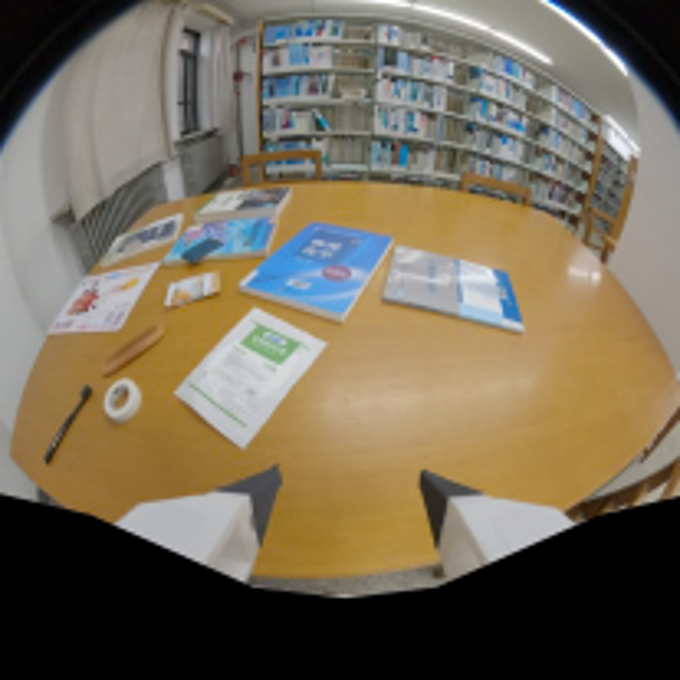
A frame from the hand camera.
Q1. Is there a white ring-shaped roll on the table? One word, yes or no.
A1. Yes

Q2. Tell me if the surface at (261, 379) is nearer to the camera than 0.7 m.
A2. yep

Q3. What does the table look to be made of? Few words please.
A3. Light brown wood

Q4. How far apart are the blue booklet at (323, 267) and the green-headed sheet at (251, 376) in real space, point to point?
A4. approximately 0.240 m

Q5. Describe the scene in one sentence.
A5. A wooden table in a library-like room holds several books and papers plus a few small items, with gripper jaws at the bottom edge and full bookshelves behind.

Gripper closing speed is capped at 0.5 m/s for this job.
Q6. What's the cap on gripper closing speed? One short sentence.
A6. The gripper closing speed is capped at 0.5 m/s.

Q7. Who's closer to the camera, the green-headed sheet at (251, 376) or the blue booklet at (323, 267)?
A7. the green-headed sheet

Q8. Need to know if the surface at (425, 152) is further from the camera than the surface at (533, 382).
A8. yep

